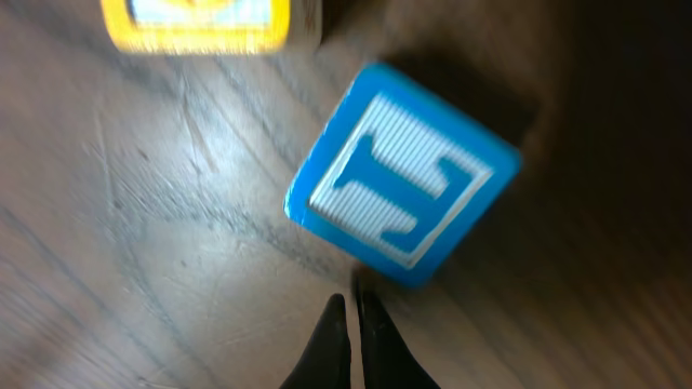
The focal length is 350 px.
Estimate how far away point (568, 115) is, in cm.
7.9
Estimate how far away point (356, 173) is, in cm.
6.9
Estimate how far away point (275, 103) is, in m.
0.09
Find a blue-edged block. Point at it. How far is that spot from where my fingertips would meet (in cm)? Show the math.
Where the fingertips would meet: at (341, 321), depth ≈ 9.5 cm
Blue-edged block: at (407, 172), depth ≈ 6.8 cm
Forward = object depth − fingertip depth = 6.8 − 9.5 = -2.7 cm
Right of the fingertips ≈ 1.3 cm
Down from the fingertips ≈ -3.9 cm
Total distance = √(forward² + right² + down²) = √((-2.7)² + 1.3² + (-3.9)²) = 4.9 cm
